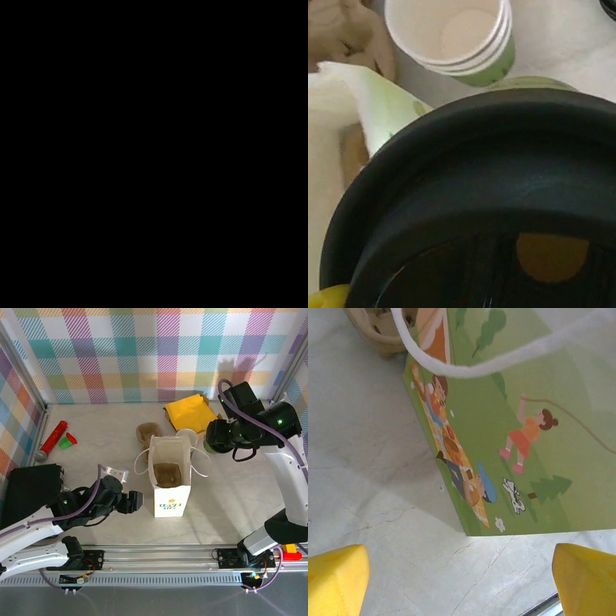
<question>Does the surface at (587, 135) lie farther from the camera than the surface at (322, 45)?</question>
<answer>No.</answer>
<question>Estimate depth: the takeout coffee at (534, 256). Report lengths in centimetres. Leave out the unit.</question>
<answer>8</answer>
<question>Work out how far the surface at (404, 287) is from the camera's viewpoint. Report lengths in centimetres. Leave out the unit.</question>
<answer>8</answer>
<question>how far away is the surface at (522, 242) from the camera in this shot
Report lengths in centimetres. Leave out the unit.</question>
<answer>8</answer>
<question>What distance is the surface at (580, 176) from the camera at? Report lengths in centimetres. Leave out the unit.</question>
<answer>8</answer>
